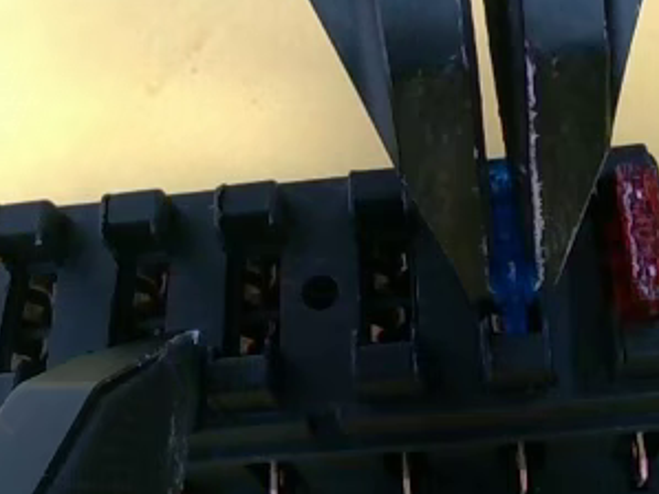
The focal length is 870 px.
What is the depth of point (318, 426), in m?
0.105
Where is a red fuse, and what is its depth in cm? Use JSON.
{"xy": [642, 232], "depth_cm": 10.2}
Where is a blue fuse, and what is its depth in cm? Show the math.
Location: (510, 261)
Opposite edges: (510, 170), (513, 331)
Size in the image = √((513 − 510)² + (331 − 170)²) = 161 px
Real size ≈ 1.9 cm
Distance = focal length × real size / size in the image = 870 × 1.9 / 161 = 10.3 cm
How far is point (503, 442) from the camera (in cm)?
10.4
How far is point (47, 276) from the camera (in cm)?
11.8
